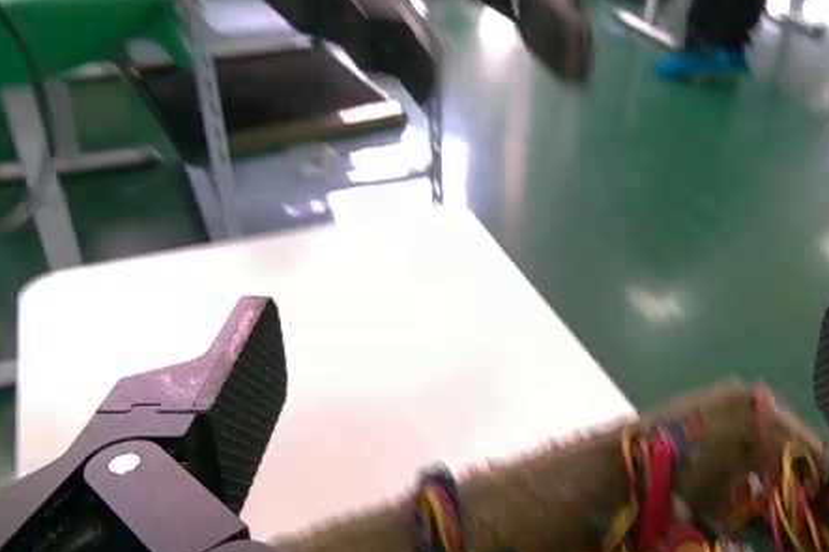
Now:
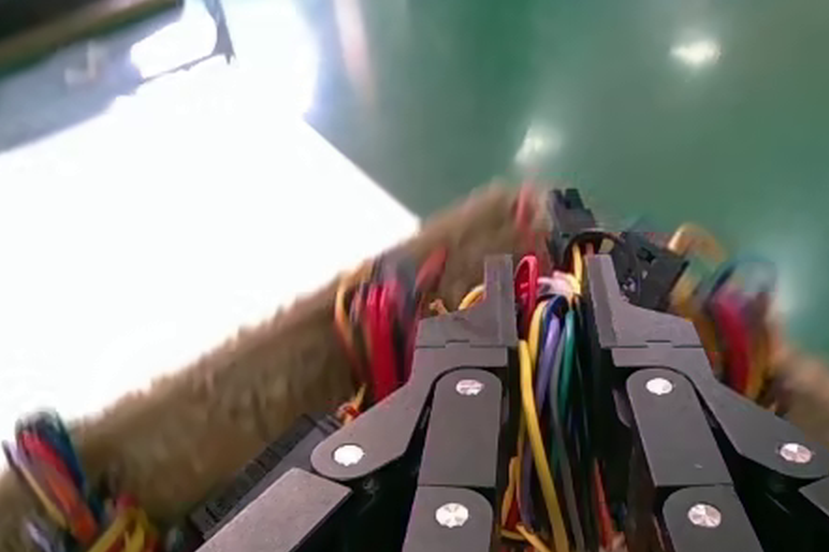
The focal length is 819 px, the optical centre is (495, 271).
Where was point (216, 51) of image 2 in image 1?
[425, 173]
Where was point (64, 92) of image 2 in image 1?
[298, 181]
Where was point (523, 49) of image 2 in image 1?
[688, 216]
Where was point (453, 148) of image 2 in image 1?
[609, 294]
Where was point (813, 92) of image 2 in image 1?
out of view
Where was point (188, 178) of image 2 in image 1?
[421, 289]
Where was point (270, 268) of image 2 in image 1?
[482, 381]
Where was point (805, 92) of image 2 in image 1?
out of view
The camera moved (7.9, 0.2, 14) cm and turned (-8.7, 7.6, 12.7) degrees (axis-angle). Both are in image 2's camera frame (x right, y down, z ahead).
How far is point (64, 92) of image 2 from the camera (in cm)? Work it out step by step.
In image 1: (298, 181)
Lens distortion: small
Corrected for the turn = (298, 181) rotated by (8.7, -7.6, -12.7) degrees = (142, 108)
Parallax in x = 142 - 64 = 78 px
Pixels from centre = 142 - 495 = -353 px
Depth = (focal length * move right - pixels from centre * move ahead) / parallax = (819 * 7.9 - (-353) * 14) / 78 = (6470.1 - (-4942)) / 78 = 11412.1 / 78 = 146.3 cm
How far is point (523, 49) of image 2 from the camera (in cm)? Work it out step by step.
In image 1: (688, 216)
Lens distortion: small
Corrected for the turn = (688, 216) rotated by (8.7, -7.6, -12.7) degrees = (550, 62)
Parallax in x = 550 - 523 = 27 px
Pixels from centre = 550 - 495 = 55 px
Depth = (focal length * move right - pixels from centre * move ahead) / parallax = (819 * 7.9 - 55 * 14) / 27 = (6470.1 - 770) / 27 = 5700.1 / 27 = 211.1 cm
